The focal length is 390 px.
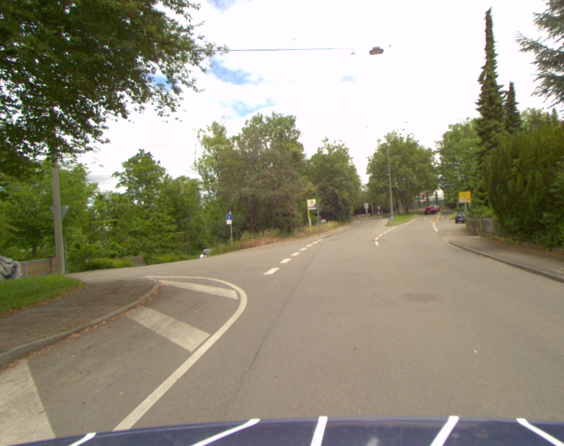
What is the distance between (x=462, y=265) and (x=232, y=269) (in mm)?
8816

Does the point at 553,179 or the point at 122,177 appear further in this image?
the point at 122,177

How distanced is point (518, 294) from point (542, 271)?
3.24 m

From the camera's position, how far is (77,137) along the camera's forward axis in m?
9.00

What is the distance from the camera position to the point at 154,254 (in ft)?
152

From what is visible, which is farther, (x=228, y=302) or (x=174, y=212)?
(x=174, y=212)

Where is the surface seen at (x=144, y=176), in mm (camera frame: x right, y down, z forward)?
(-19055, -6515, 57173)

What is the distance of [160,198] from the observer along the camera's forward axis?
204 feet

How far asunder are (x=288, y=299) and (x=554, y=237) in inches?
353

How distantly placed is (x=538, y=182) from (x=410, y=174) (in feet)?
213

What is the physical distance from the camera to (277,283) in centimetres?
1036

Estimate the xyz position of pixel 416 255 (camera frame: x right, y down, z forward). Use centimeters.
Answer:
(679, 164, 1866)

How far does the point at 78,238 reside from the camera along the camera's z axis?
34.2 metres

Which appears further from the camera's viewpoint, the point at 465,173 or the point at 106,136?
the point at 465,173

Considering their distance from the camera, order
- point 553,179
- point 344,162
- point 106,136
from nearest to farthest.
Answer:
1. point 106,136
2. point 553,179
3. point 344,162

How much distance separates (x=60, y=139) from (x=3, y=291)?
7.03 meters

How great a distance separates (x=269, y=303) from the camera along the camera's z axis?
794cm

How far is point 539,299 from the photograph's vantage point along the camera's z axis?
829 cm

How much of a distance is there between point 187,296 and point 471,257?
12189 millimetres

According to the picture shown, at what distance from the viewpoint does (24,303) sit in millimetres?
10199

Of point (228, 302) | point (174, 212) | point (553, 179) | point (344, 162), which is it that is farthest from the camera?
point (174, 212)

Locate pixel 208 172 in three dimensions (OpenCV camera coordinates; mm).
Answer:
(-7169, -5080, 40249)

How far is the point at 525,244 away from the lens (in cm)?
1365
